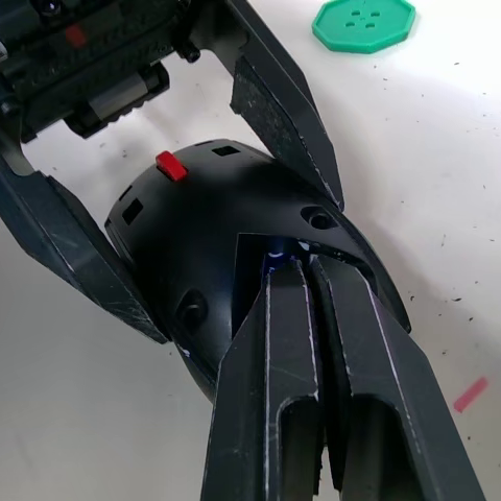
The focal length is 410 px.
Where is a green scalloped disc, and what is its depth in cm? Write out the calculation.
Location: (364, 22)
Opposite edges: (312, 27), (411, 27)
Size in the image = 411 - 312 = 99 px
True size: about 4.5 cm
Distance = focal length * true size / size in the image = 410 * 4.5 / 99 = 18.6 cm
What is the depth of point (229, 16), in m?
0.118
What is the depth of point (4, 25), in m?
0.095
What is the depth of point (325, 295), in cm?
7.8
